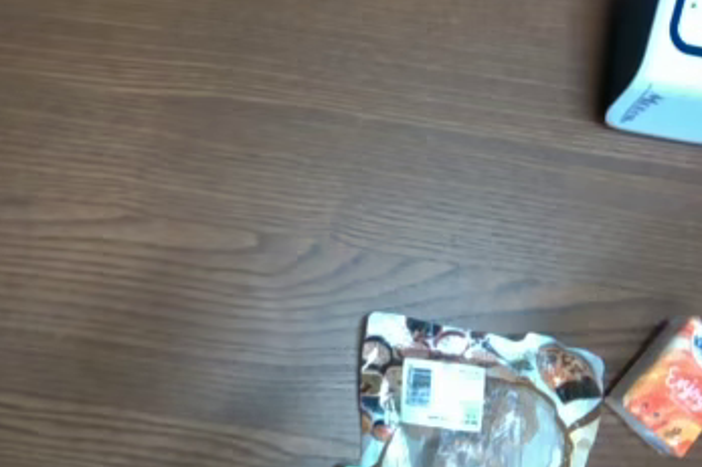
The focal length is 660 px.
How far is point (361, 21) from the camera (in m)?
0.444
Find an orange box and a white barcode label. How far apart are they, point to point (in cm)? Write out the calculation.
Orange box: at (686, 375), depth ≈ 40.3 cm
White barcode label: at (444, 397), depth ≈ 39.8 cm
Difference in the image plane ≈ 15.2 cm
Depth difference = 40.3 - 39.8 = 0.5 cm
Distance = √(difference in the image plane² + depth difference²) = √(15.2² + 0.5²) = 15.2 cm
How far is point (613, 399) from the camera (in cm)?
41.8
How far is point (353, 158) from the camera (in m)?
0.433
